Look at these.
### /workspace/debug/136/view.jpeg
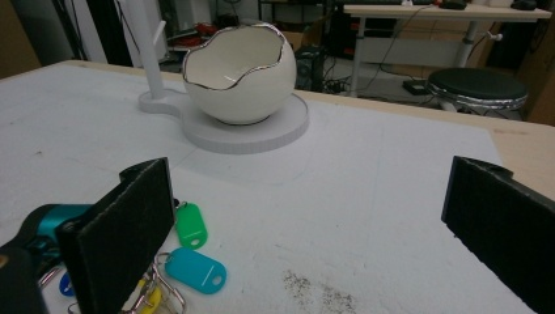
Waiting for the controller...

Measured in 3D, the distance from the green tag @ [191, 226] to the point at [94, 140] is 21.3 cm.
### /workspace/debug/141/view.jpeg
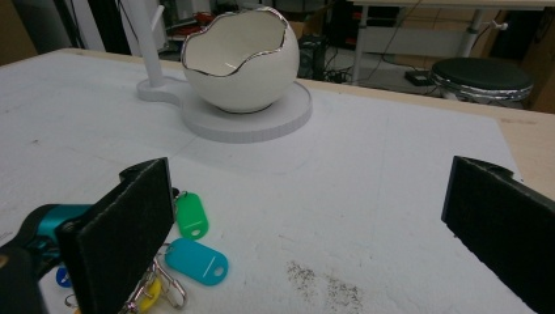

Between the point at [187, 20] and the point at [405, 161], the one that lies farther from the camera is the point at [187, 20].
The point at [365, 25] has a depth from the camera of 163.5 cm.
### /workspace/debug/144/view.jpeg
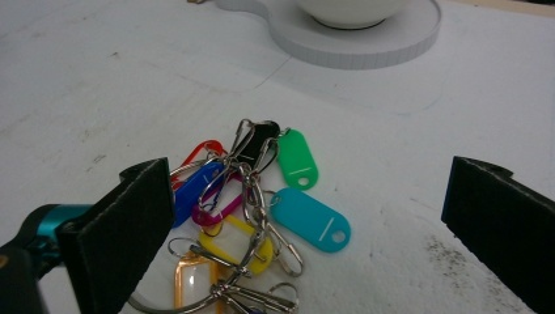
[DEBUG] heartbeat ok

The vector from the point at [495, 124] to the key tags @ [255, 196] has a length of 17.2 cm.
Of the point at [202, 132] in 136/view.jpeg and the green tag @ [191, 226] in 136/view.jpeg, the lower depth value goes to the green tag @ [191, 226] in 136/view.jpeg.
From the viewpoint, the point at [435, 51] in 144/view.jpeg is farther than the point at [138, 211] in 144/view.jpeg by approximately 18.4 cm.
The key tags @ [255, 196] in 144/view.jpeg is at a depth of 15.6 cm.
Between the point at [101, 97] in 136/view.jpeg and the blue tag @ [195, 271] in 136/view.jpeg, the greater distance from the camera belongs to the point at [101, 97] in 136/view.jpeg.
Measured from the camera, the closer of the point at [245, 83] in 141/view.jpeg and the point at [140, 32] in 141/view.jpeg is the point at [245, 83] in 141/view.jpeg.
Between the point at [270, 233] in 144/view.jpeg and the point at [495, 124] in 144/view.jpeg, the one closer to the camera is the point at [270, 233] in 144/view.jpeg.
